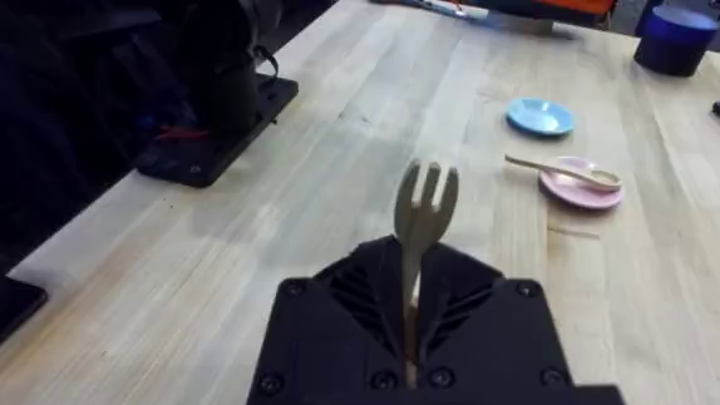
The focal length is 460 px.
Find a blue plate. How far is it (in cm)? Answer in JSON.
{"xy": [540, 117], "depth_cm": 53.9}
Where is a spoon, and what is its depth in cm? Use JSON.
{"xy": [603, 181], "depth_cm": 43.2}
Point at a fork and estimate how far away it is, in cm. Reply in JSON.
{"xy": [422, 218], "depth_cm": 19.7}
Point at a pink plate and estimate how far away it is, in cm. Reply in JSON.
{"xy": [565, 186], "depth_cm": 43.7}
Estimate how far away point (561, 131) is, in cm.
50.5
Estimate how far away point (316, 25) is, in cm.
69.4
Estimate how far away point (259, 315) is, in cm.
30.0
